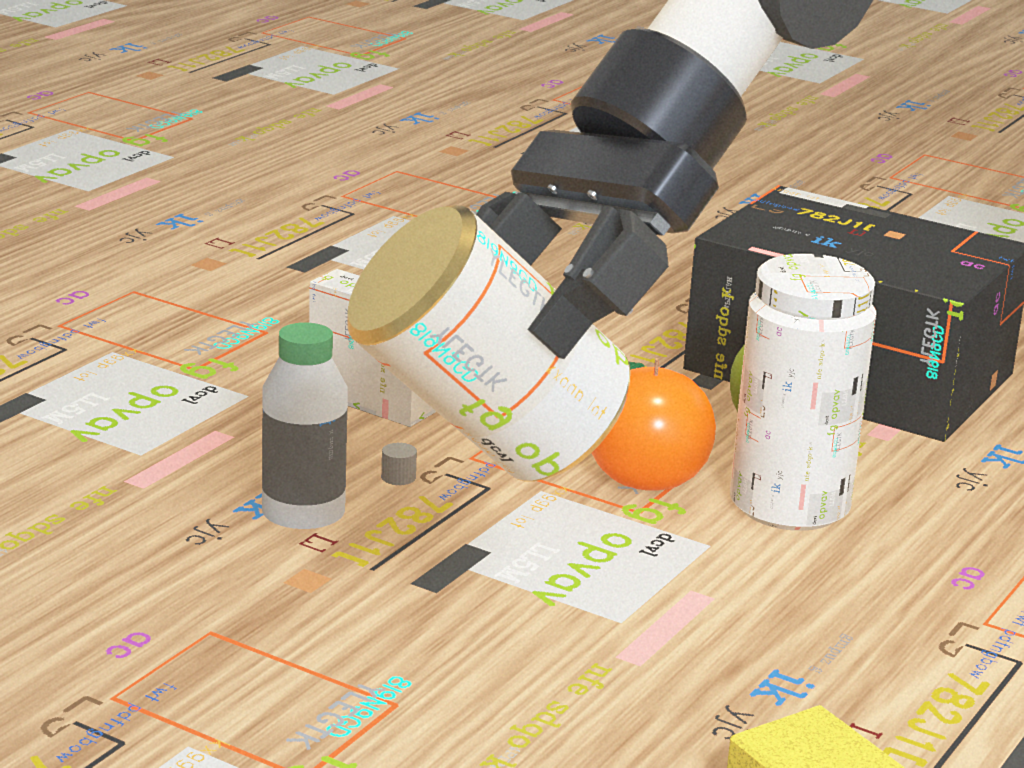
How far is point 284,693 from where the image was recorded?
110.6cm

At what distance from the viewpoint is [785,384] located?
1248 mm

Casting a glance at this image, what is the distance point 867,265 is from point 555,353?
1.726 ft

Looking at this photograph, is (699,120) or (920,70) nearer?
(699,120)

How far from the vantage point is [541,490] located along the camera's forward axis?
4.329 ft

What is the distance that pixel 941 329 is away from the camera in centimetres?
138.1

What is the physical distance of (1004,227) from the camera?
1774 mm

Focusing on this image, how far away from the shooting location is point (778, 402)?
125.5cm

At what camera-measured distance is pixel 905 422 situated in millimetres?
1416

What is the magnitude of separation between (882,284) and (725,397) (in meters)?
0.131

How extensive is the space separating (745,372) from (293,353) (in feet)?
0.846

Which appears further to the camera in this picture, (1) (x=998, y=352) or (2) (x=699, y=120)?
(1) (x=998, y=352)

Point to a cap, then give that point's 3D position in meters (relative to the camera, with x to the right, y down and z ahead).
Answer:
(399,463), at (-0.066, 0.047, 1.310)

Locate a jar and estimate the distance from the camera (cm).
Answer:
[802, 391], 124.7 cm

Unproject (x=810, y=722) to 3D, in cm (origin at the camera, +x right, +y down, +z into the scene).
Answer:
(13.9, 15.7, 103.8)

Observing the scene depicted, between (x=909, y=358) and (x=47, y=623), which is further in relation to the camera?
(x=909, y=358)

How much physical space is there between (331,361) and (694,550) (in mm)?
231

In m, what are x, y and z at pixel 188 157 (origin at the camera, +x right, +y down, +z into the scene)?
(-0.265, -0.185, 1.827)

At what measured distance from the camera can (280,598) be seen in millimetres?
1190
